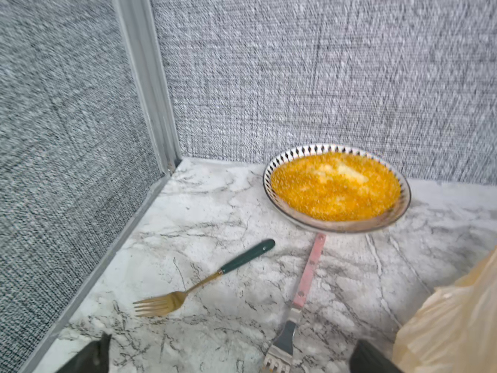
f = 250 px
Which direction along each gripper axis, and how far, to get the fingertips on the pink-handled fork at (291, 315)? right by 2.9 in, down by 5.0 in, forward by 5.1 in
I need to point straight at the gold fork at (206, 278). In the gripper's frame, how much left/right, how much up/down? left by 0.8 in, down by 4.8 in
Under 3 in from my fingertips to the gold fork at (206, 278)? no
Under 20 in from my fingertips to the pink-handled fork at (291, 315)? yes
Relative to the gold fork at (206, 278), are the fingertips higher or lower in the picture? lower
